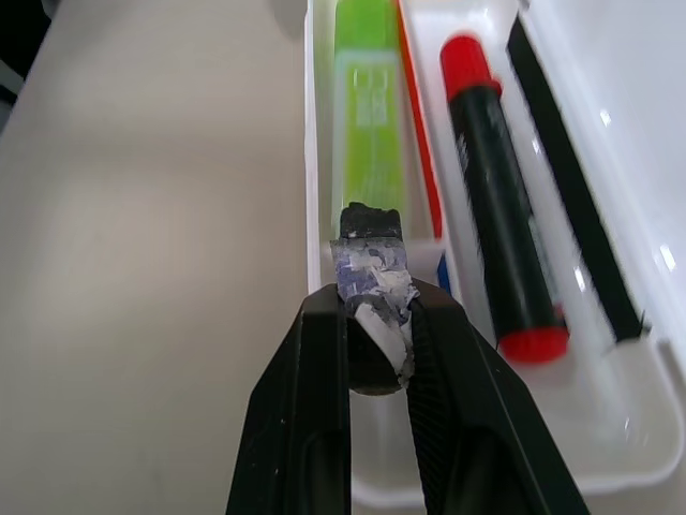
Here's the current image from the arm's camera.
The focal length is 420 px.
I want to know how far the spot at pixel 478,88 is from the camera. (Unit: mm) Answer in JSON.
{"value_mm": 165}
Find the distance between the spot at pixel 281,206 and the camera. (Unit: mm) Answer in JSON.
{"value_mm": 161}
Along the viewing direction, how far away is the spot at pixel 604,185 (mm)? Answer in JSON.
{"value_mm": 145}
